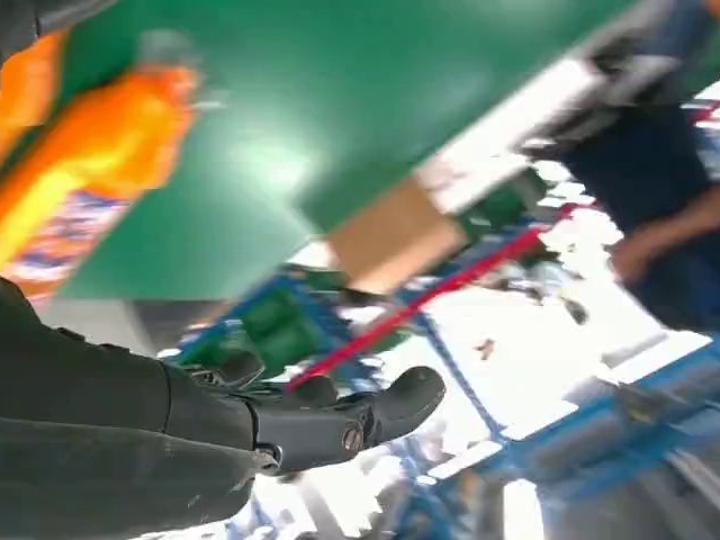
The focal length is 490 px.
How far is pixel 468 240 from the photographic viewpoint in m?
2.429

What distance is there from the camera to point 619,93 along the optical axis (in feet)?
3.531

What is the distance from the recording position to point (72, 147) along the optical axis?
0.298 metres

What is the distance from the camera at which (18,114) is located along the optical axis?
24.8cm

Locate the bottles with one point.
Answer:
(83, 152)
